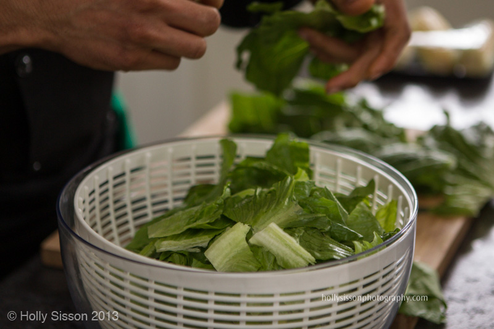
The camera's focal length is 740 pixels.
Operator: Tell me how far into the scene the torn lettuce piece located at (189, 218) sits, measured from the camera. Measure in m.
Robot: 0.486 meters
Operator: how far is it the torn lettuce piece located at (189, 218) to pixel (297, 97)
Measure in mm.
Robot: 414 millimeters
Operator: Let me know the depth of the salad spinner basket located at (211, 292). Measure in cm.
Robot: 40.8 centimeters
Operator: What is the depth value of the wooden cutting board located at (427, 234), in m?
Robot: 0.645 meters
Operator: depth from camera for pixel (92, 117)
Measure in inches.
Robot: 30.6 inches
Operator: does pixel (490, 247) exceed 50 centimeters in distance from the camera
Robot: yes
